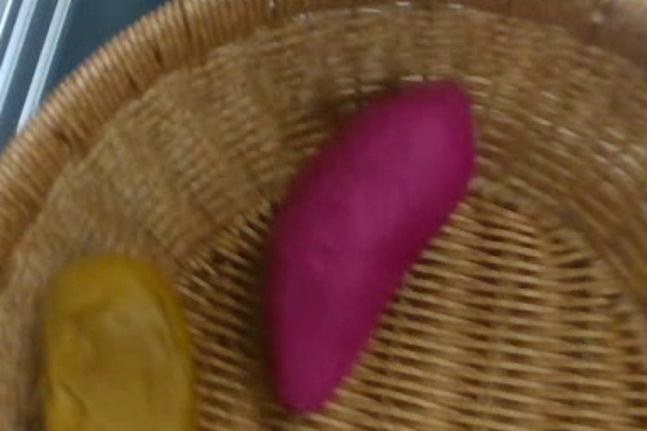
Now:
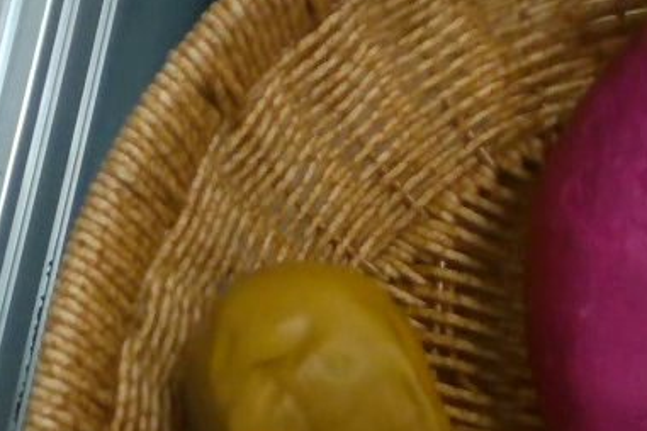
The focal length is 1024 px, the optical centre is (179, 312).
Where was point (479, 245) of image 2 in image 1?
[252, 252]
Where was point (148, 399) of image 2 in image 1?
[11, 336]
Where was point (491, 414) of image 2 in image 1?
[245, 368]
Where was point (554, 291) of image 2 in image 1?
[272, 285]
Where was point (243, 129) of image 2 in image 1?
[89, 160]
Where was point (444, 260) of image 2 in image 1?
[228, 260]
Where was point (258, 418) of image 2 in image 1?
[66, 350]
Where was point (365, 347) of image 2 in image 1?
[140, 311]
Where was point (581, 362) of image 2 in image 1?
[282, 333]
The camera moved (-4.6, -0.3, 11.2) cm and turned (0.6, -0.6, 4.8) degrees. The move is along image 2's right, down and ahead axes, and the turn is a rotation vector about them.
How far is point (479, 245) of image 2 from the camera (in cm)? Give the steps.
In image 1: (252, 252)
Lens distortion: small
Without the rotation = (252, 252) rotated by (-0.6, 0.6, -4.8) degrees = (258, 256)
Shift in x = 258 − 479 = -221 px
Pixels from centre = 258 − 179 = 79 px
Depth = (focal length × move right − pixels from centre × move ahead) ÷ shift = (1024 × (-4.6) − 79 × 11.2) ÷ (-221) = (-4710.4 − 884.8) ÷ (-221) = -5595.2 ÷ (-221) = 25.3 cm
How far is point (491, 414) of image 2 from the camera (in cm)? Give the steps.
In image 1: (245, 368)
Lens distortion: small
Without the rotation = (245, 368) rotated by (-0.6, 0.6, -4.8) degrees = (261, 373)
Shift in x = 261 − 491 = -230 px
Pixels from centre = 261 − 179 = 82 px
Depth = (focal length × move right − pixels from centre × move ahead) ÷ shift = (1024 × (-4.6) − 82 × 11.2) ÷ (-230) = (-4710.4 − 918.4) ÷ (-230) = -5628.8 ÷ (-230) = 24.5 cm
